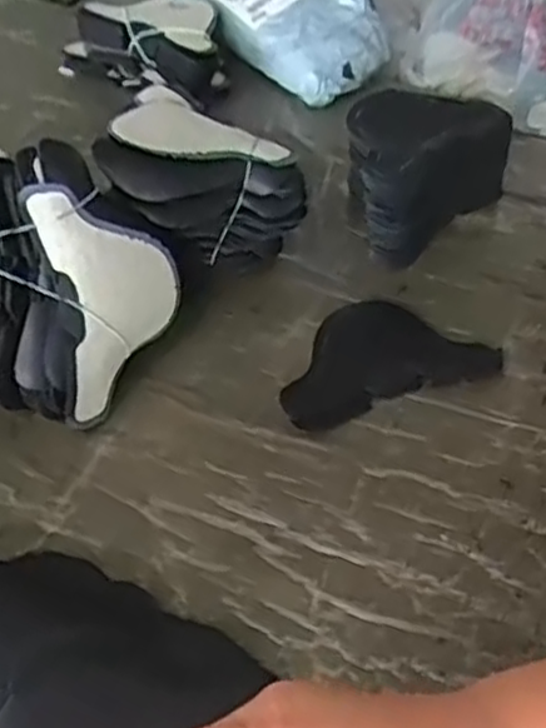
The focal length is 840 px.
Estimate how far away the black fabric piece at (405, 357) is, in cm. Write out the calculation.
Edges: (288, 417), (501, 350)
Physical size ≈ 14.4 cm
Size in the image = √((501 − 288)² + (417 − 350)²) = 223 px
Distance from the camera = focal length × physical size ÷ size in the image = 840 × 14.4 ÷ 223 = 54.2 cm
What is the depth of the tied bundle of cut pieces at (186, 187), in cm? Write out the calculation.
Edges: (109, 122), (280, 250)
Physical size ≈ 14.8 cm
Size in the image = √((280 − 109)² + (250 − 122)²) = 214 px
Distance from the camera = focal length × physical size ÷ size in the image = 840 × 14.8 ÷ 214 = 58.1 cm
